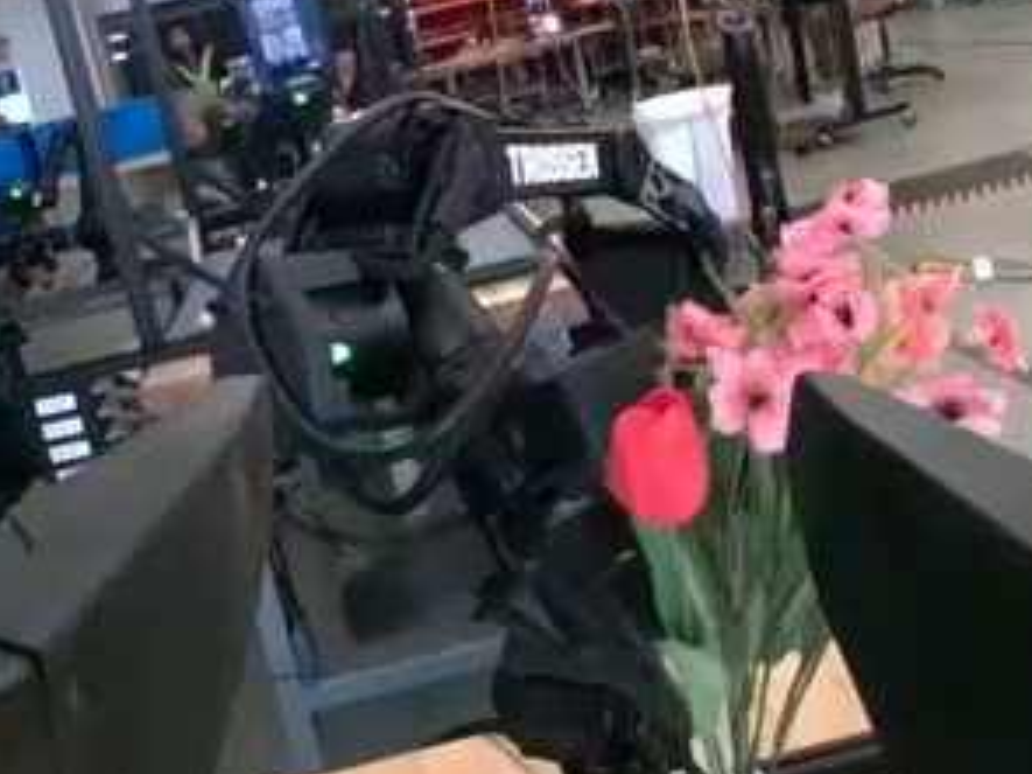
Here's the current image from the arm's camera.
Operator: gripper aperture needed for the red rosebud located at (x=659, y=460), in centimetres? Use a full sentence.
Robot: The red rosebud located at (x=659, y=460) has a width of 3.7 centimetres.
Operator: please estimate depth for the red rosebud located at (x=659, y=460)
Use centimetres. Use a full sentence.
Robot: Looking through the camera, the red rosebud located at (x=659, y=460) is about 43.0 centimetres away.
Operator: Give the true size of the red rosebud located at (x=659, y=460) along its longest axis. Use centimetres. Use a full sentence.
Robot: The longest side of the red rosebud located at (x=659, y=460) is approximately 5.6 centimetres.
